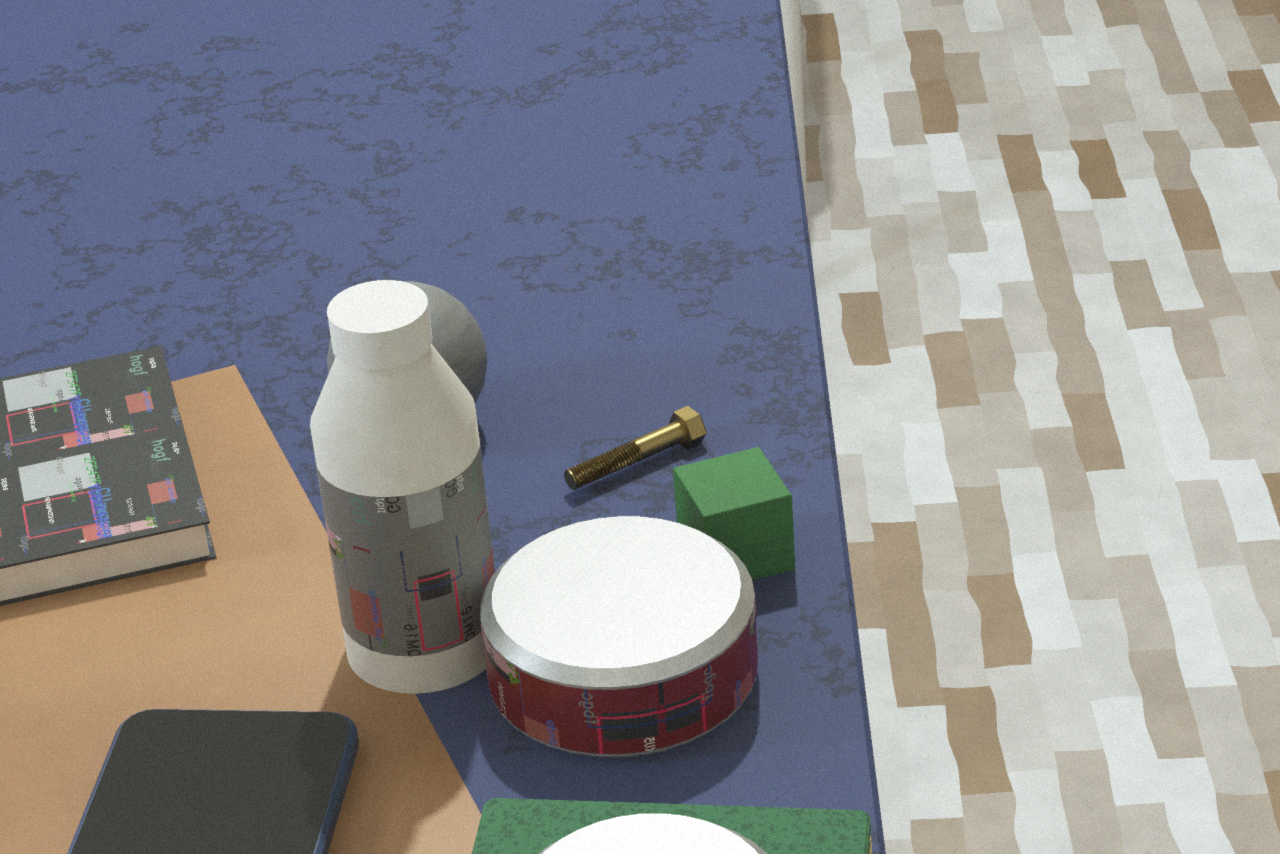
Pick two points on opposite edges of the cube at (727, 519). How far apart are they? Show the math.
Actual span: about 3.3 cm
Opposite edges: (693, 528), (791, 504)
Span in pixels = sqrt((791 - 693)^2 + (528 - 504)^2) = 101 px
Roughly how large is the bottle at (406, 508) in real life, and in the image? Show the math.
Actual span: about 13.4 cm
Opposite edges: (372, 281), (434, 691)
Span in pixels = sqrt((434 - 372)^2 + (691 - 281)^2) = 415 px
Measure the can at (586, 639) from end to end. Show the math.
Actual span: about 8.3 cm
Opposite edges: (484, 647), (756, 626)
Span in pixels = sqrt((756 - 484)^2 + (647 - 626)^2) = 273 px
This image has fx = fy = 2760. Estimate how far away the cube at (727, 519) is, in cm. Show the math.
Depth = focal length * actual span / span in pixels = 2760 * 3.3 / 101 = 90.2 cm
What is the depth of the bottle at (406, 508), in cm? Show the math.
Depth = focal length * actual span / span in pixels = 2760 * 13.4 / 415 = 89.1 cm
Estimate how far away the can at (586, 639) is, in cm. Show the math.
Depth = focal length * actual span / span in pixels = 2760 * 8.3 / 273 = 83.9 cm
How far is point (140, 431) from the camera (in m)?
0.979
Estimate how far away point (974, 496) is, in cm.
229.9
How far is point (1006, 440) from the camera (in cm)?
236.4
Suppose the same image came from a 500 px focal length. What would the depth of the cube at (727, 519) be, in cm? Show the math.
Depth = focal length * actual span / span in pixels = 500 * 3.3 / 101 = 16.3 cm
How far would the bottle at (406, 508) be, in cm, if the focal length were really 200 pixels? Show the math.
Depth = focal length * actual span / span in pixels = 200 * 13.4 / 415 = 6.5 cm
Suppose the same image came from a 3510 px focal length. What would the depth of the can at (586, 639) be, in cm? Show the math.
Depth = focal length * actual span / span in pixels = 3510 * 8.3 / 273 = 106.7 cm
